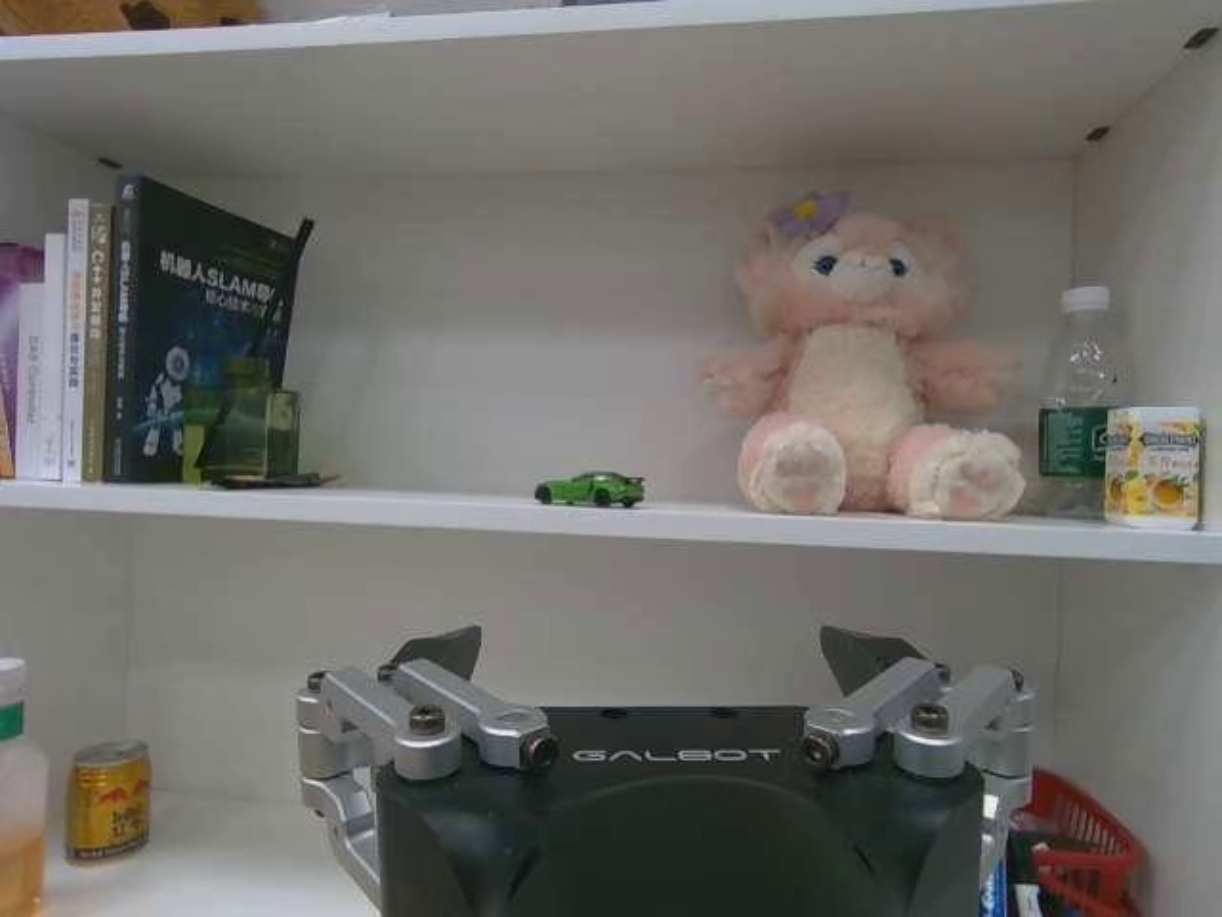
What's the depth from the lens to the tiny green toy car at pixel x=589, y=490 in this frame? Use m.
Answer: 0.519
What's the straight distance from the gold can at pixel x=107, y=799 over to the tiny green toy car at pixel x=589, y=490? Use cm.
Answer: 53.9
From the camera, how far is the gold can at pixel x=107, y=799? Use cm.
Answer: 66.9
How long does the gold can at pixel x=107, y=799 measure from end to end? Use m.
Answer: 0.096
